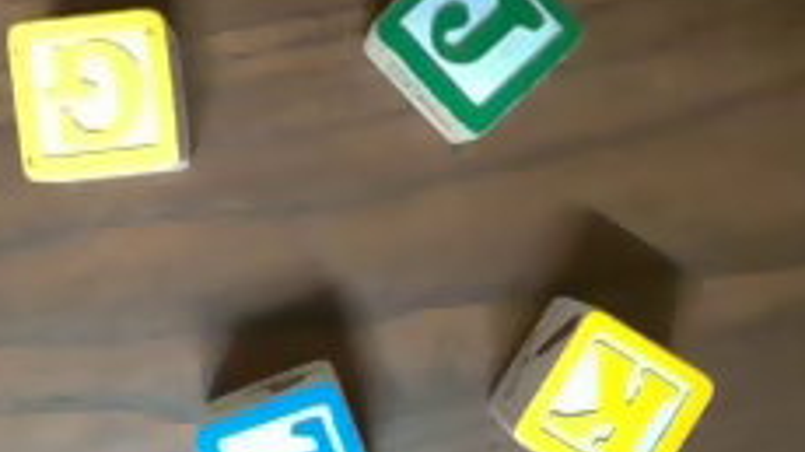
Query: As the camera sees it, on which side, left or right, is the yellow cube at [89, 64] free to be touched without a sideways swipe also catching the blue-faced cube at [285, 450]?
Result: Left
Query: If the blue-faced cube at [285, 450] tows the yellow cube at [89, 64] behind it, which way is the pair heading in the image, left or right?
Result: Right
